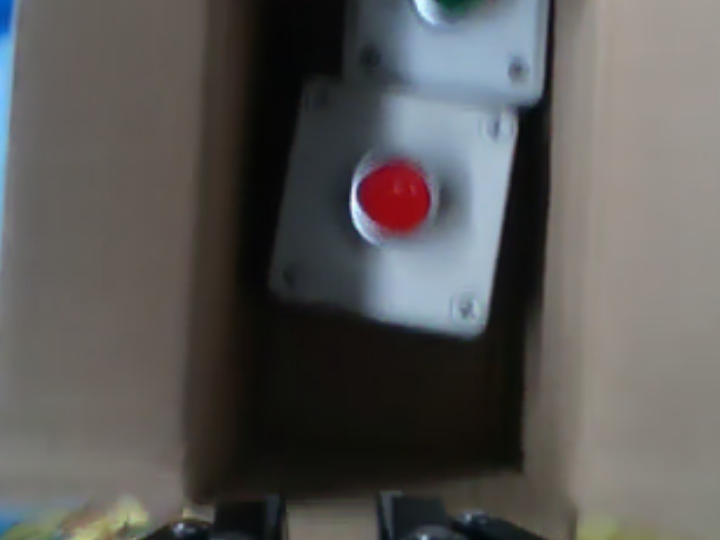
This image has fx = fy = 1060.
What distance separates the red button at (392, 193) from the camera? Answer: The z-distance from the camera to the red button at (392, 193) is 0.334 m.
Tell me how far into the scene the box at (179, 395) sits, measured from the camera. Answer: Looking through the camera, the box at (179, 395) is about 0.287 m away.
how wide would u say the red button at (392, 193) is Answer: Measured across, the red button at (392, 193) comes to 0.024 m.
